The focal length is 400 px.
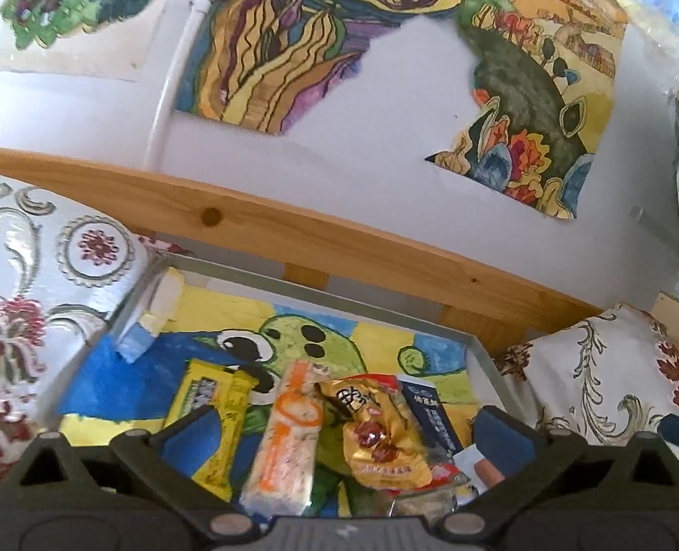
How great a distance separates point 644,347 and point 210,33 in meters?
0.579

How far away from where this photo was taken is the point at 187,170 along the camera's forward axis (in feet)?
1.352

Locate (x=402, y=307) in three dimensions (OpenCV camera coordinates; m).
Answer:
(0.068, 0.034, 0.429)

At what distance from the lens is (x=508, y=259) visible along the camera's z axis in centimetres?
50.0

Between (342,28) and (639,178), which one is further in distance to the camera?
(639,178)

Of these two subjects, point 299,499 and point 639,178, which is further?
point 639,178

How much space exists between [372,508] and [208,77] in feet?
1.400

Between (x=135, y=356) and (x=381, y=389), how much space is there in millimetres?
192

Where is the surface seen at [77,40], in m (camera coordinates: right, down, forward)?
(-0.307, -0.287, 0.331)

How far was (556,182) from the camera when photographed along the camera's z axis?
1.559 ft

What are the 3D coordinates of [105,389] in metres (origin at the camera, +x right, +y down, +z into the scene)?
(-0.151, 0.070, 0.216)

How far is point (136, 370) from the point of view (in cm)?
25.6

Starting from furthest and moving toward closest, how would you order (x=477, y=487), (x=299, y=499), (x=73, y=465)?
(x=477, y=487) → (x=299, y=499) → (x=73, y=465)

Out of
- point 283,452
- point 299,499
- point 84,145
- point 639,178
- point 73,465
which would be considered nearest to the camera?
point 73,465

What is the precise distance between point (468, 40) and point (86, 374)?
19.69 inches

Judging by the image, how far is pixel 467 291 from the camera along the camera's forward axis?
0.429m

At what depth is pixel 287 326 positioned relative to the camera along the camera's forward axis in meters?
0.379

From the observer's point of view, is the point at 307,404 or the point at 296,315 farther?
the point at 296,315

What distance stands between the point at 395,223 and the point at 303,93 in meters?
0.185

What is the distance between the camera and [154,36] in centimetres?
35.1

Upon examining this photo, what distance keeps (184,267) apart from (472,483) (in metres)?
0.321

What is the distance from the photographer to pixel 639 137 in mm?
461

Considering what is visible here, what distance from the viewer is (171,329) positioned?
320 millimetres
